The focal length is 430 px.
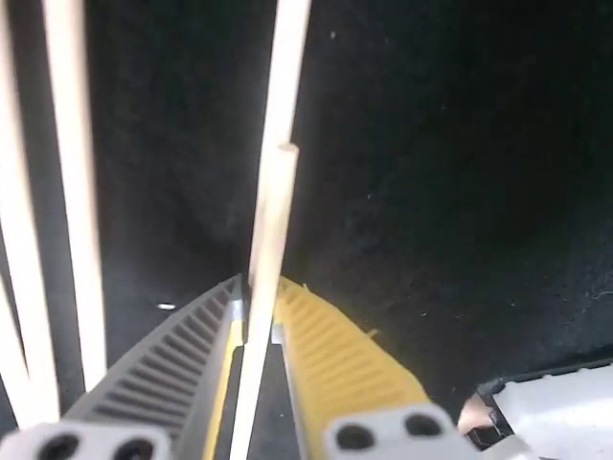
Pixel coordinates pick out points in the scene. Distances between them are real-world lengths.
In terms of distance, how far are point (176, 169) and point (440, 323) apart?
97 mm

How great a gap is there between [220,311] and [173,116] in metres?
0.048

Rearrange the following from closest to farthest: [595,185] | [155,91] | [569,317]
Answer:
[155,91], [595,185], [569,317]

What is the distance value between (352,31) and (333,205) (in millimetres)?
43

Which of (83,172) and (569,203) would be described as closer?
(83,172)

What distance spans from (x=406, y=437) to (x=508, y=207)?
7.7 centimetres

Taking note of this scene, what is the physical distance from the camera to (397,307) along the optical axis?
13.8cm

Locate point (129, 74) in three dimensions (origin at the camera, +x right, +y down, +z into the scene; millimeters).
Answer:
(-35, -32, 93)

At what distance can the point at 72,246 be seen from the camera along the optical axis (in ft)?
0.365

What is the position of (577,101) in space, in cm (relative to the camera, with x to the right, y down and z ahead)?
(7.0, -3.1, 10.9)

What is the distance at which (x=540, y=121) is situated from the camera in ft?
0.362

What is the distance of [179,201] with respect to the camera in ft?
0.359

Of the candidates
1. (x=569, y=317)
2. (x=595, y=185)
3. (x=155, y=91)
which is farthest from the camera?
(x=569, y=317)

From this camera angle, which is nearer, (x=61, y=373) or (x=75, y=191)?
(x=75, y=191)

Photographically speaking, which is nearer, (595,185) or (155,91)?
(155,91)

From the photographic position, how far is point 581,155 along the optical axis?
0.385ft

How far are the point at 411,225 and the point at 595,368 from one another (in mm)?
113

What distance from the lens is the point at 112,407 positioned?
0.259 ft

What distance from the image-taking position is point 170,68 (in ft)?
0.305

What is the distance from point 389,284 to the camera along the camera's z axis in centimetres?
13.3

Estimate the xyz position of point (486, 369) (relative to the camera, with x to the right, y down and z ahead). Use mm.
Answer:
(69, 53, 160)

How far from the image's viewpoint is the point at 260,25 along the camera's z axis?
0.091 metres

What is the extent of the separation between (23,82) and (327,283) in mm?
90
